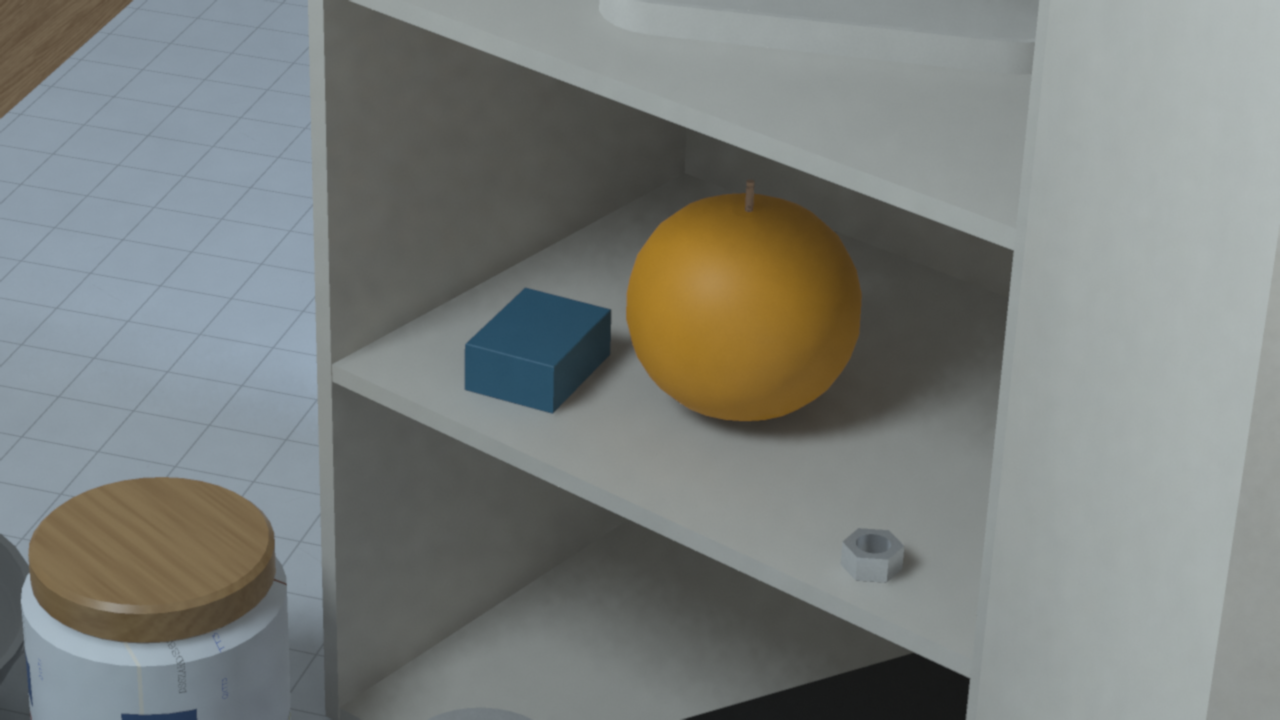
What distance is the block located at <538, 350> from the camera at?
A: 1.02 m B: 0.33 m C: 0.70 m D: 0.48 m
A

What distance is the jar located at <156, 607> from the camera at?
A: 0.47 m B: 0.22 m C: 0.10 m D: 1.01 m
D

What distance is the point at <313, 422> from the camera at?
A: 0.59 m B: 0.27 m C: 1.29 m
C

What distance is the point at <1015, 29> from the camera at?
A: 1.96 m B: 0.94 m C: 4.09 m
B

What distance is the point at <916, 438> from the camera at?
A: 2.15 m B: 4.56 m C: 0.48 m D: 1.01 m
D

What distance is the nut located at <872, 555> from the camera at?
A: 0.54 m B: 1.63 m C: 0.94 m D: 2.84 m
C

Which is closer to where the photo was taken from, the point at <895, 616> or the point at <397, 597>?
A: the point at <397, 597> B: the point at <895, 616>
B

